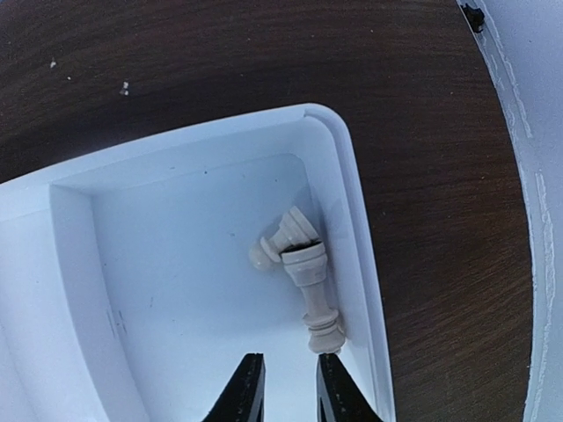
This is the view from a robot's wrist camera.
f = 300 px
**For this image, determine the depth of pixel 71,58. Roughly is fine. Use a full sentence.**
The depth of pixel 71,58 is 123 millimetres.

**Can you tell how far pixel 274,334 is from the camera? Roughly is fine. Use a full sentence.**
Pixel 274,334 is at a depth of 120 millimetres.

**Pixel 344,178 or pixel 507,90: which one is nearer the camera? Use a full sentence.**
Of pixel 344,178 and pixel 507,90, the lower depth value goes to pixel 344,178.

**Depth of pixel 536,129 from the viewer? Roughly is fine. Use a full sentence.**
The scene depth at pixel 536,129 is 179 millimetres.

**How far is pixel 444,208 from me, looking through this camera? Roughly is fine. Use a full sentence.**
Judging by eye, pixel 444,208 is 139 millimetres from the camera.

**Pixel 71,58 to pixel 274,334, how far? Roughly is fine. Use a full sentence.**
A string stretched from pixel 71,58 to pixel 274,334 would measure 180 millimetres.

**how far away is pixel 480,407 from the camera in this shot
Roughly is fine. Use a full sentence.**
Judging by eye, pixel 480,407 is 133 millimetres from the camera.

